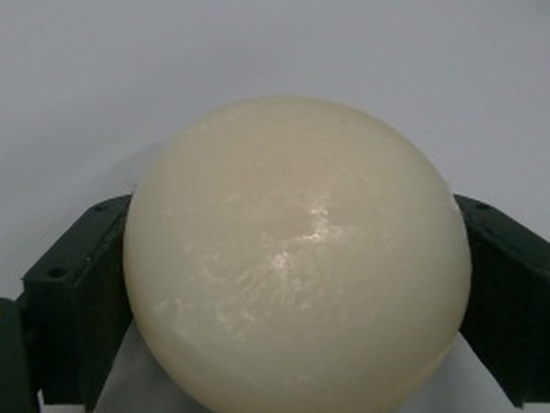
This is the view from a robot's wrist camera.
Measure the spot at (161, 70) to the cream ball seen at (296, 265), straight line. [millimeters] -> 96 millimeters
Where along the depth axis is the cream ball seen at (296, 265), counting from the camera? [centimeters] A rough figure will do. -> 7 centimeters
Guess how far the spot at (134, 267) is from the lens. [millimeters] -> 72 millimeters
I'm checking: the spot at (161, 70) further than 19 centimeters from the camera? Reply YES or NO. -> NO
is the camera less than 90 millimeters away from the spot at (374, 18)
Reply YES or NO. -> NO
